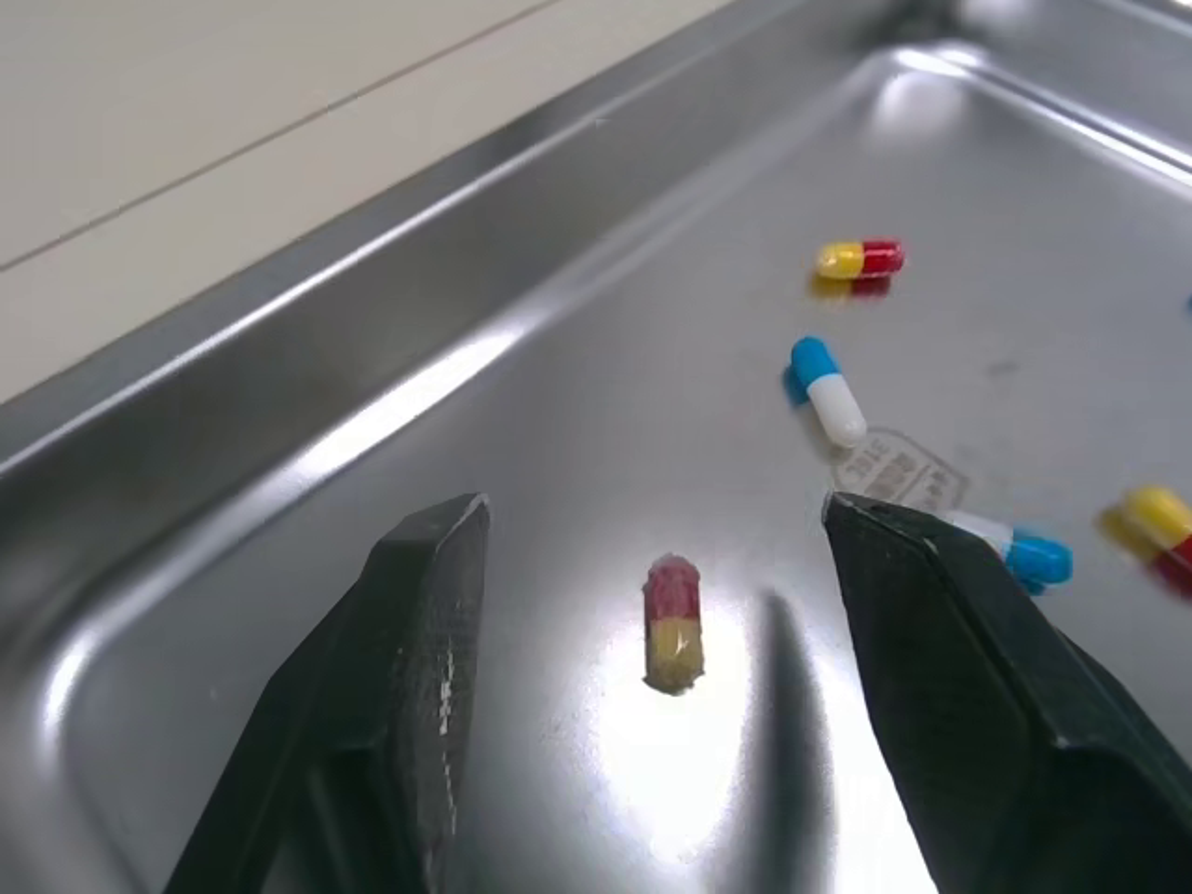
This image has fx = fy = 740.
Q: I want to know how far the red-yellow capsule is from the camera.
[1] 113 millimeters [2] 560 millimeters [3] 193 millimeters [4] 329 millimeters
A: [1]
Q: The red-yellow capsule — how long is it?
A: 22 millimeters
